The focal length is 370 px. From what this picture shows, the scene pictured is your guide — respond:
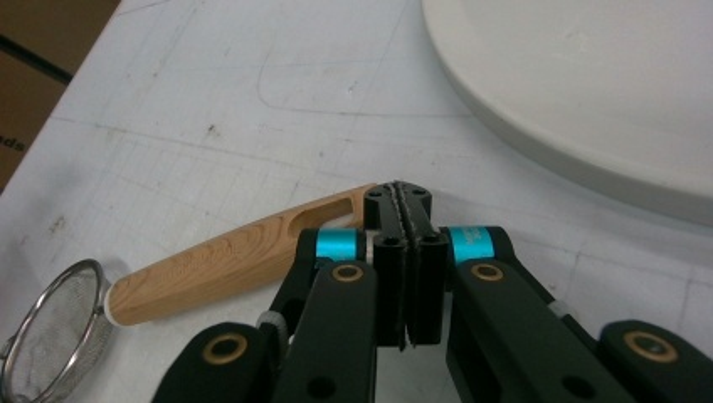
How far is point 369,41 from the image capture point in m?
0.154

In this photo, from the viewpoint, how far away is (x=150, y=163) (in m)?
0.217

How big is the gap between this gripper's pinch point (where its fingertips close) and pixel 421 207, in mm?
31

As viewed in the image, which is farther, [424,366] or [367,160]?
[367,160]

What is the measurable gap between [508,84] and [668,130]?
37 millimetres

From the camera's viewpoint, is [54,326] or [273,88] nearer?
[273,88]

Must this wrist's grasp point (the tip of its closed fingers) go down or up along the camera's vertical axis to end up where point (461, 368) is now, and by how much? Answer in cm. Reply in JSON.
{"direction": "down", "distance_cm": 2.6}

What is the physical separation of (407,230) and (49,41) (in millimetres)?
1822

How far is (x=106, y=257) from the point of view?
0.202 meters

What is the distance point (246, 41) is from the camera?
21.3 cm

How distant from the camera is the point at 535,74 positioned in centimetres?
9.5

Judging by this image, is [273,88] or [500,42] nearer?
[500,42]

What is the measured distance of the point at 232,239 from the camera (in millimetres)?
124

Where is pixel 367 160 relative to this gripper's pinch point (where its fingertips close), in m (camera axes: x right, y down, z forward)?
(-0.005, -0.021, 0.017)

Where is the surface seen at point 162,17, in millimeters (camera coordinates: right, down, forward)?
(-165, -156, 309)

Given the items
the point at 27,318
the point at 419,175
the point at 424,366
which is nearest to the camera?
the point at 424,366

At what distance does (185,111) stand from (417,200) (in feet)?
0.605

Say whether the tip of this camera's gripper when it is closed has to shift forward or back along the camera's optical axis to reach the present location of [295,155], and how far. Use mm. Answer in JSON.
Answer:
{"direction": "forward", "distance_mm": 39}

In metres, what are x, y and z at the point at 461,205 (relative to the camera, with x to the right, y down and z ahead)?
(0.030, 0.001, 0.105)

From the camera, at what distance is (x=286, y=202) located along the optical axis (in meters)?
0.143

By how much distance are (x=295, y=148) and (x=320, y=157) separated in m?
0.016

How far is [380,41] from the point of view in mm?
150

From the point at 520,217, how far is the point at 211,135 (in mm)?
159

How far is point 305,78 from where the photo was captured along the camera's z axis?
168 millimetres

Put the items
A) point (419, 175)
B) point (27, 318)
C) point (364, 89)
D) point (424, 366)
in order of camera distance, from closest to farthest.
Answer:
1. point (424, 366)
2. point (419, 175)
3. point (364, 89)
4. point (27, 318)

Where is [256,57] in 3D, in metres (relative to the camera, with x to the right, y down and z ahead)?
(-0.054, -0.078, 0.199)

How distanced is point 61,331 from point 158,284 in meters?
0.110
